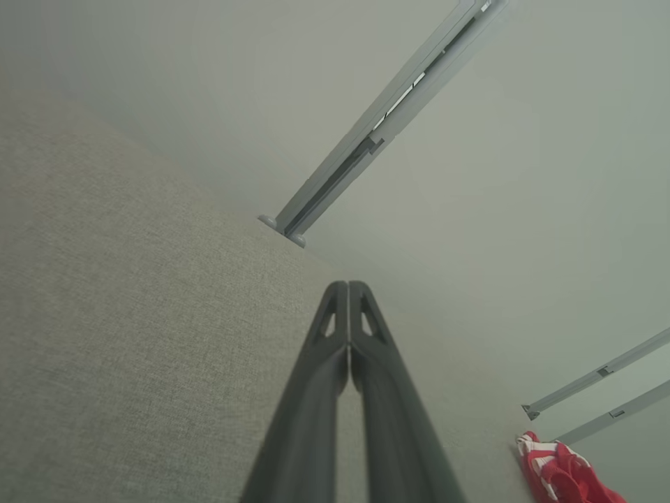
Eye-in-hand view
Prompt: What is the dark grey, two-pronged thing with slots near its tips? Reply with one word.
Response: Gripper

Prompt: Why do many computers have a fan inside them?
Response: A fan moves air over the hot components to keep them from overheating.

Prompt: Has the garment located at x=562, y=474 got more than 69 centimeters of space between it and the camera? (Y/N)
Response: N

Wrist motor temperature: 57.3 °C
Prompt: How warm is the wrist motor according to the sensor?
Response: 57.3 °C

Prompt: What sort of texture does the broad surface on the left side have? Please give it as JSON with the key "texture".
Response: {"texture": "fine, woven-looking speckle"}

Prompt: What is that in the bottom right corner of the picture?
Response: It looks like a crumpled piece of red and white fabric.

